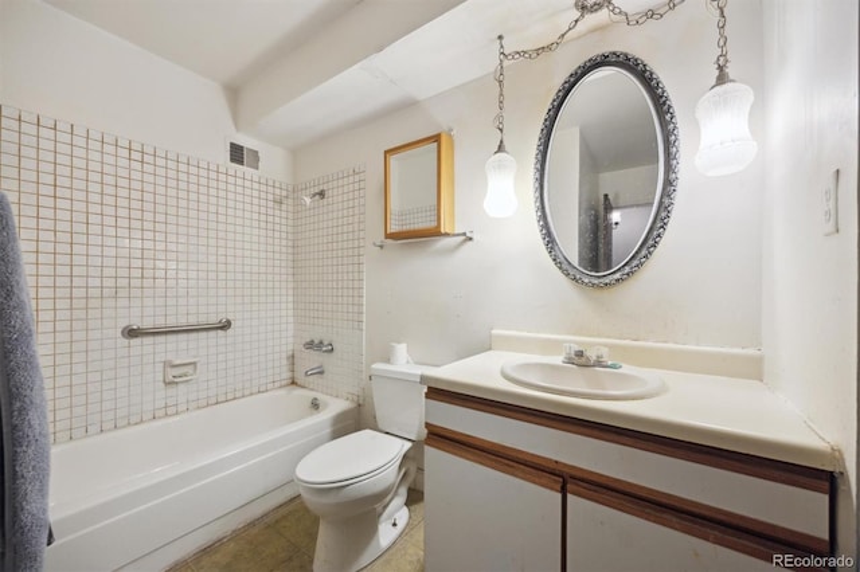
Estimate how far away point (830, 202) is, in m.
0.56
